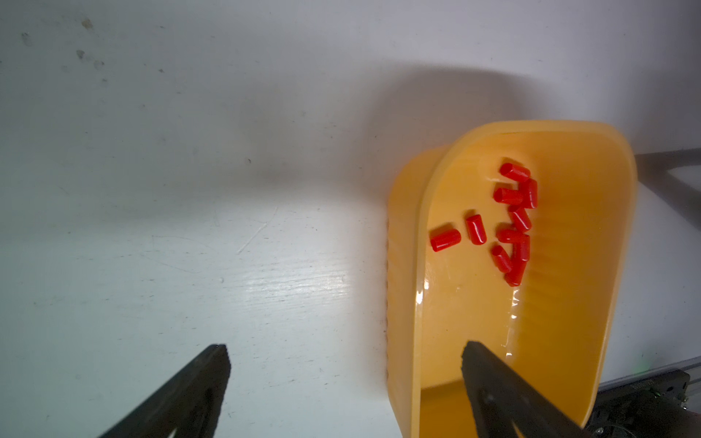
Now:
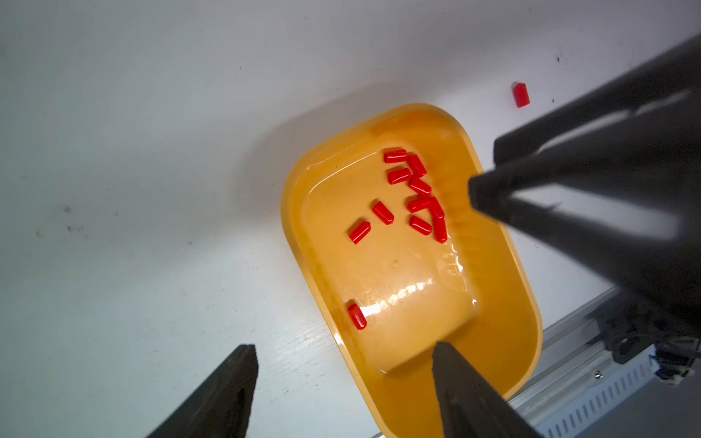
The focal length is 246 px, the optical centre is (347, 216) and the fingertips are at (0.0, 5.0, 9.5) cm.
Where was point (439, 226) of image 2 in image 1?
[517, 268]
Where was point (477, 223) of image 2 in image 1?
[570, 285]
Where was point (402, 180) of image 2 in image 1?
[508, 202]
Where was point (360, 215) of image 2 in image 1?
[451, 220]
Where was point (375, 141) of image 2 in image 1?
[501, 144]
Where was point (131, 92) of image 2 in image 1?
out of view
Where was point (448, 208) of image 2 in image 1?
[536, 254]
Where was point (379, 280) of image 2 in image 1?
[435, 298]
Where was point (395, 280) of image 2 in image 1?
[449, 305]
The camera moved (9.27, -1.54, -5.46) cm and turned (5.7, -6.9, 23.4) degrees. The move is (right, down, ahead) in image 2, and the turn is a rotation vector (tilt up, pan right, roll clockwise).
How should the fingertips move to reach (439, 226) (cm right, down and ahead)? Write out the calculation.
Match in image 1: (517, 268)
Lens distortion: small
Without the rotation = (517, 268) rotated by (-5.7, 6.9, -23.4) degrees = (580, 213)
Shift in x = 580 − 439 = 141 px
Pixels from centre = 580 − 347 = 233 px
Depth = (focal length × move right − pixels from centre × move ahead) ÷ shift = (246 × 9.27 − 233 × (-5.46)) ÷ 141 = (2280.42 − (-1272.18)) ÷ 141 = 3552.6 ÷ 141 = 25.2 cm
Right of the camera = (x − centre x) × depth ÷ focal length = (439 − 347) × 25.2 ÷ 246 = 9.4 cm
Down from the camera = (y − centre y) × depth ÷ focal length = (226 − 216) × 25.2 ÷ 246 = 1.0 cm
Offset = (right, down, depth) − fingertips = (9.4, 1.0, 25.2) − (0.0, 5.0, 9.5) = (9.4, -4.0, 15.7) cm
Between the fingers? no
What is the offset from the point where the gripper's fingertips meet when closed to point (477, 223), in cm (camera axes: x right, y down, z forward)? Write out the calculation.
Match in image 1: (570, 285)
Lens distortion: small
Without the rotation = (570, 285) rotated by (-5.7, 6.9, -23.4) degrees = (651, 206)
Shift in x = 651 − 477 = 174 px
Pixels from centre = 651 − 347 = 304 px
Depth = (focal length × move right − pixels from centre × move ahead) ÷ shift = (246 × 9.27 − 304 × (-5.46)) ÷ 174 = (2280.42 − (-1659.84)) ÷ 174 = 3940.26 ÷ 174 = 22.6 cm
Right of the camera = (x − centre x) × depth ÷ focal length = (477 − 347) × 22.6 ÷ 246 = 11.9 cm
Down from the camera = (y − centre y) × depth ÷ focal length = (223 − 216) × 22.6 ÷ 246 = 0.6 cm
Offset = (right, down, depth) − fingertips = (11.9, 0.6, 22.6) − (0.0, 5.0, 9.5) = (11.9, -4.4, 13.1) cm
Between the fingers? no
